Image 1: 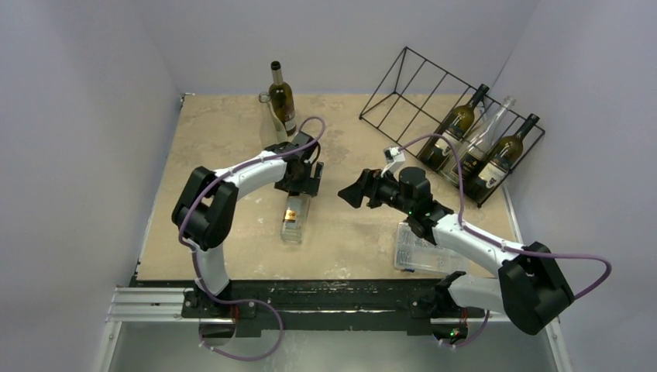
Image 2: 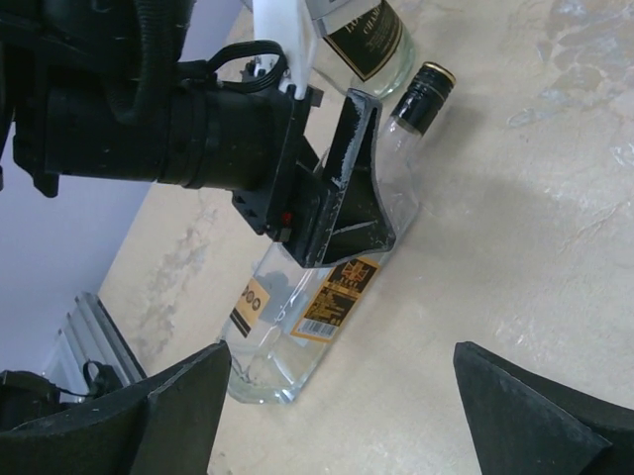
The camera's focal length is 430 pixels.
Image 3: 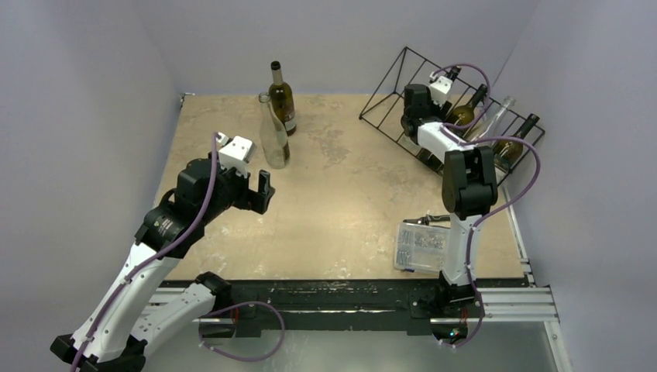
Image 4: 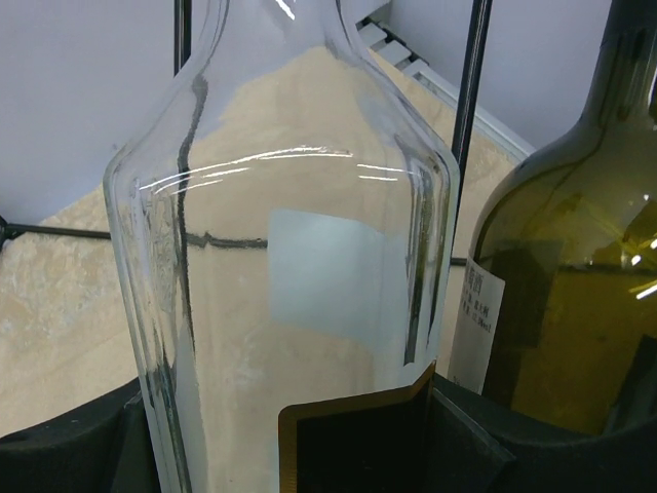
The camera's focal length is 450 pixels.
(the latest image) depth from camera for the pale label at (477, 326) ~136 mm.
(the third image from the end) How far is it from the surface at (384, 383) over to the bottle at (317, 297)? ~77 mm.
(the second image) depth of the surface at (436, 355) ~277 mm.
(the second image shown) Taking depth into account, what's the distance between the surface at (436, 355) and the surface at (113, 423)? ~235 mm.
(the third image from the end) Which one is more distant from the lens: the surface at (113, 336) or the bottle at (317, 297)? The surface at (113, 336).
